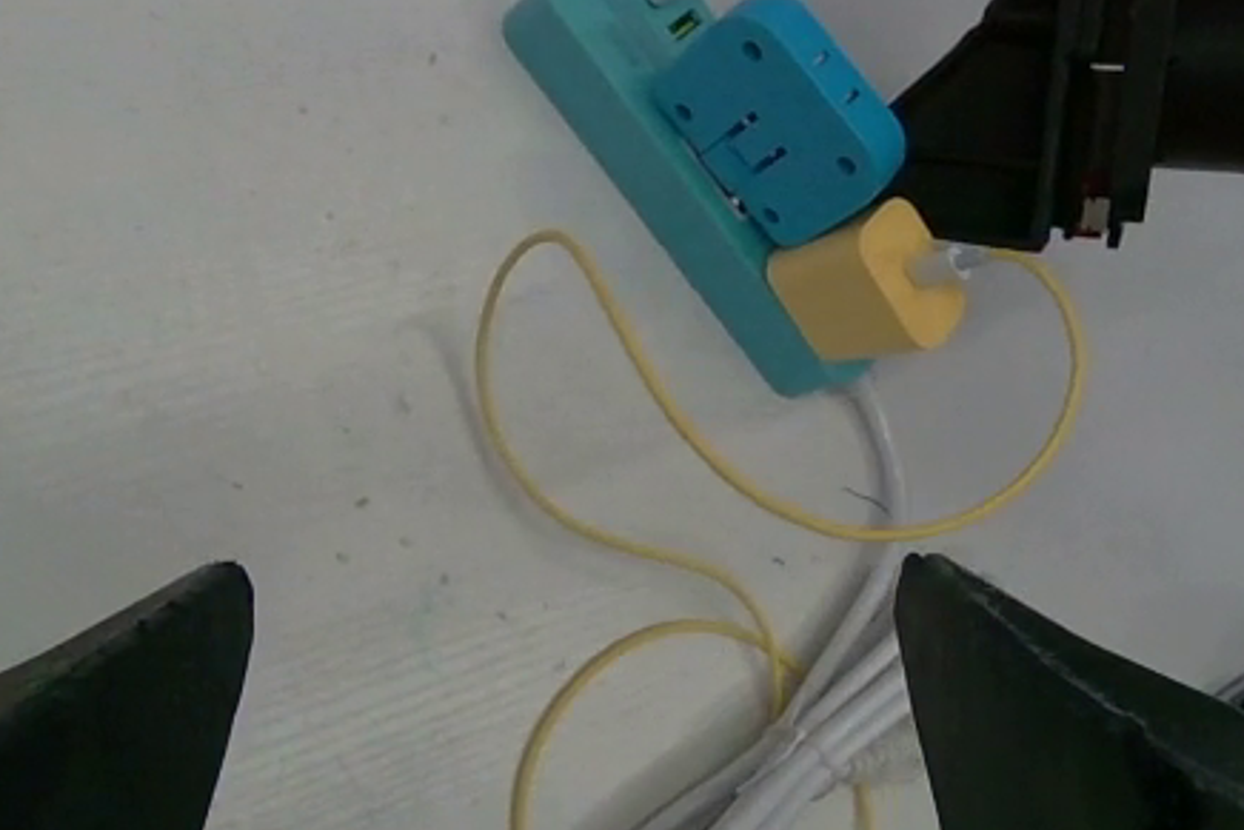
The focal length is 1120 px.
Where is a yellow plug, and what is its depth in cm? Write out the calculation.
Location: (851, 295)
Opposite edges: (841, 228), (897, 353)
Apparent size = sqrt((897 - 841)**2 + (353 - 228)**2) = 137 px
Real size ~ 4.0 cm
Distance from the camera = focal length * real size / apparent size = 1120 * 4.0 / 137 = 32.7 cm
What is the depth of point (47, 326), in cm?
27.1
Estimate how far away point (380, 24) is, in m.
0.325
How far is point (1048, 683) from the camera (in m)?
0.099
